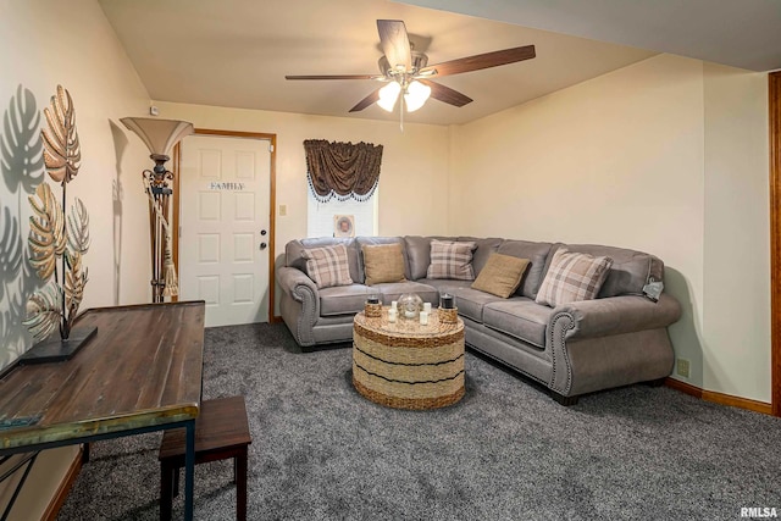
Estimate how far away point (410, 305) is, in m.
2.818
